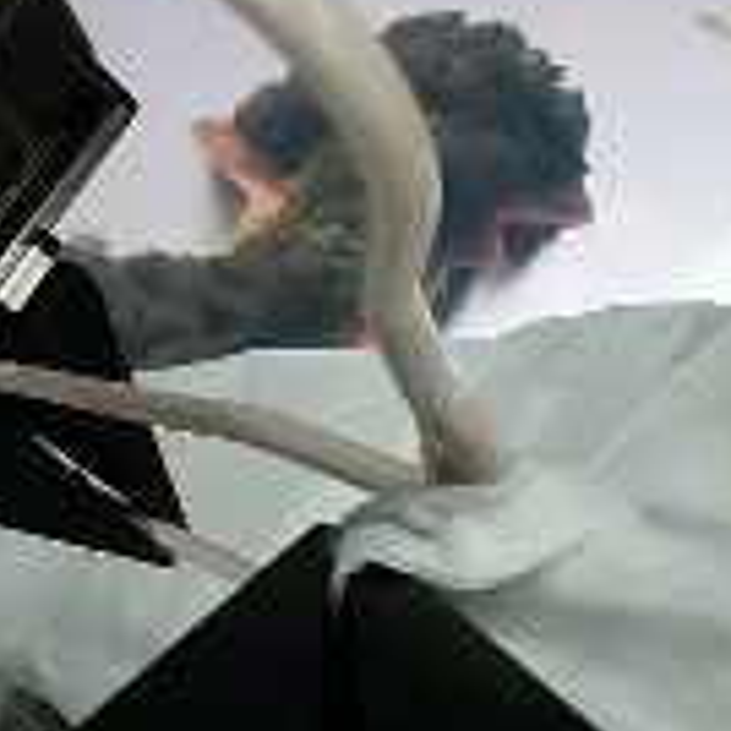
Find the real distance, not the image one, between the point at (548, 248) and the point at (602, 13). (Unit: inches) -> 4.0in
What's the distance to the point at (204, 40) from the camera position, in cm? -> 52.5cm
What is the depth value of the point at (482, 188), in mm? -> 491mm
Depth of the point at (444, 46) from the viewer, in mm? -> 509mm
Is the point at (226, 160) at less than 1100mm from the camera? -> Yes
